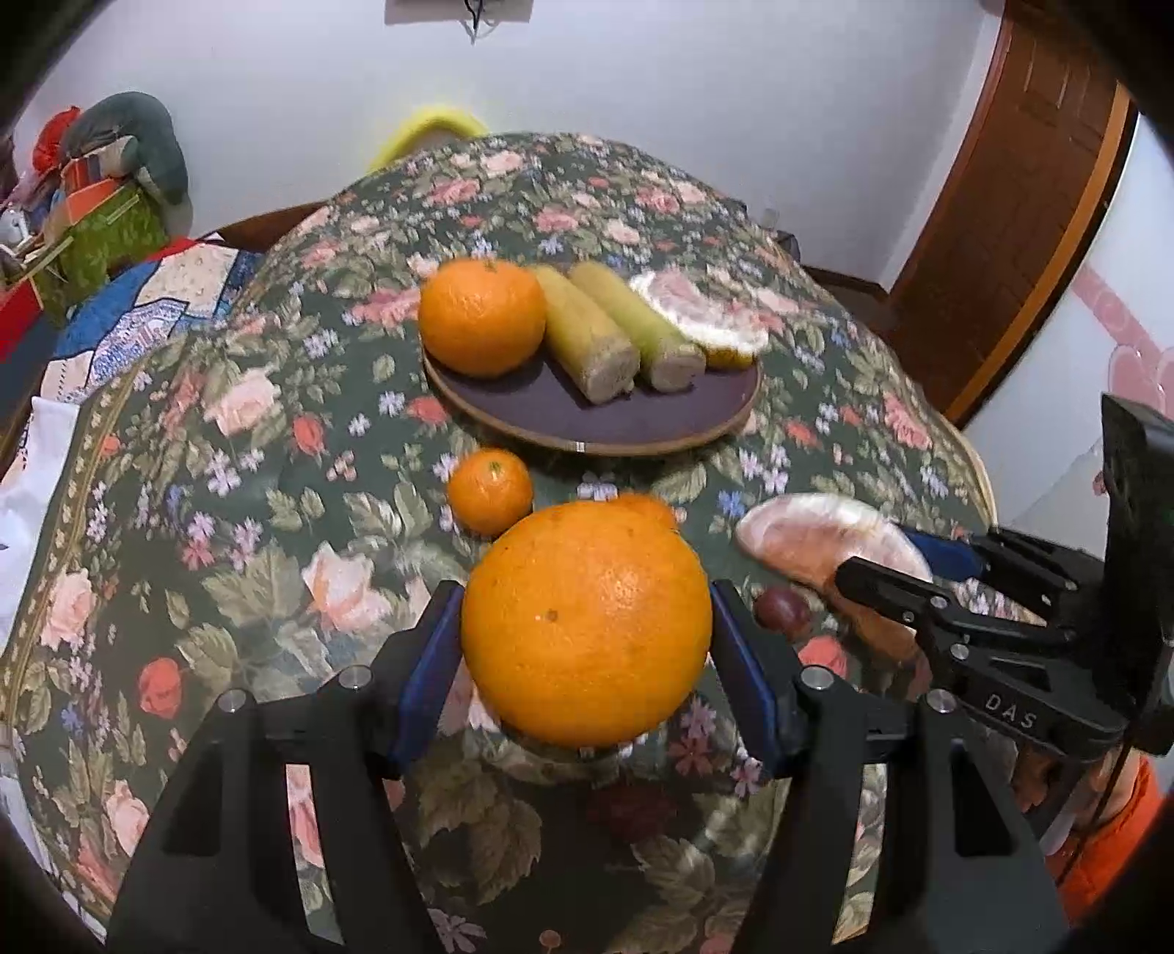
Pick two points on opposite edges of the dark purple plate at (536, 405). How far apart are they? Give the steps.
True size ≈ 15.1 cm
Edges: (441, 394), (749, 413)
Size in the image = √((749 − 441)² + (413 − 394)²) = 309 px
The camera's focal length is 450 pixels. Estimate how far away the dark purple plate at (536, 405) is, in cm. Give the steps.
Distance = focal length × true size / size in the image = 450 × 15.1 / 309 = 22.0 cm
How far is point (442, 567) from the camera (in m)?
0.161
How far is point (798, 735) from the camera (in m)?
0.062
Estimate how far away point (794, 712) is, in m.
0.067
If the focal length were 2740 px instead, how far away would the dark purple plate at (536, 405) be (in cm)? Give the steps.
Distance = focal length × true size / size in the image = 2740 × 15.1 / 309 = 133.9 cm
